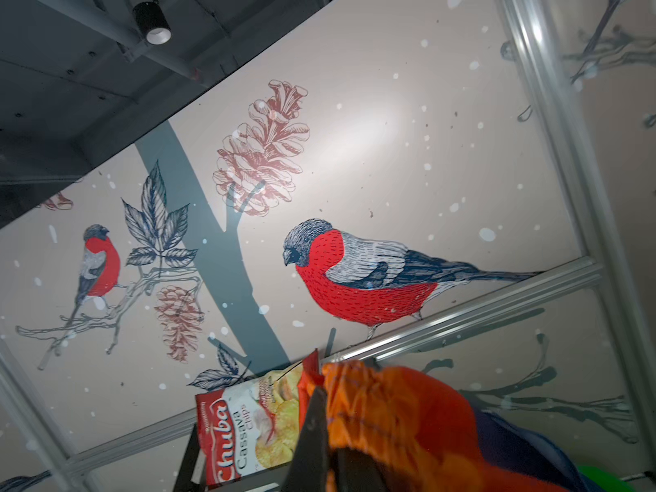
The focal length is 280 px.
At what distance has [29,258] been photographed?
616 millimetres

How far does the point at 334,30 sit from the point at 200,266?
1.571 feet

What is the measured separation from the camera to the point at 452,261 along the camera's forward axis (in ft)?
1.62

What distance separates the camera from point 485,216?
0.47 m

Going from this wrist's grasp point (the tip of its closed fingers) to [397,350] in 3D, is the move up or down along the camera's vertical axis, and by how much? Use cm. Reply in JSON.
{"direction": "down", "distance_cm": 12.8}

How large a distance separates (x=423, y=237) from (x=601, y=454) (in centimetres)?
52.8

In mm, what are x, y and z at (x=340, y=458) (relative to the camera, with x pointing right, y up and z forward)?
(3, -47, 66)

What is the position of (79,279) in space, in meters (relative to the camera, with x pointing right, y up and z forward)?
(-0.543, -0.067, 0.614)

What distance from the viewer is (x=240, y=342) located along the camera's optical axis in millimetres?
603

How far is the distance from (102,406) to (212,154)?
629 mm

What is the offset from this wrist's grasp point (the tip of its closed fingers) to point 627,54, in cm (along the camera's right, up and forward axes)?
(31.0, 23.5, 18.3)

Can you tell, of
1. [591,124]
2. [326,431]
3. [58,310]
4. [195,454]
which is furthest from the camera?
[58,310]

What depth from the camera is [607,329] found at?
0.47 meters

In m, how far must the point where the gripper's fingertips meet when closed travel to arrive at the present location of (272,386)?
0.44

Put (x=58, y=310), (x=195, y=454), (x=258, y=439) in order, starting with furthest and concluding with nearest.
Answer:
(x=58, y=310)
(x=195, y=454)
(x=258, y=439)

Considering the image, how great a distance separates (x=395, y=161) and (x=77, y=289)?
2.368 feet

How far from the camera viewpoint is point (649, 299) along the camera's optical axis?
389 millimetres

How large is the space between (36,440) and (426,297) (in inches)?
37.46

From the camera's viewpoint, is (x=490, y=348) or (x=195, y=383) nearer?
(x=490, y=348)

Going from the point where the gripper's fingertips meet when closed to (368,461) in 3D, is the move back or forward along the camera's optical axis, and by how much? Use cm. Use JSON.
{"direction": "back", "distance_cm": 3.1}

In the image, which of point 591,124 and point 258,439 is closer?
point 591,124

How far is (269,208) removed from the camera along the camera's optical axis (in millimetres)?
532

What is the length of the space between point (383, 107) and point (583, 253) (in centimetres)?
39.6

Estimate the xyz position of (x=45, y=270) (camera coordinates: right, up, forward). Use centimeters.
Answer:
(-62.2, -5.1, 61.8)

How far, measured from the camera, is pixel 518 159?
437mm

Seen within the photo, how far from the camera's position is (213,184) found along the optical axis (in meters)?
0.54
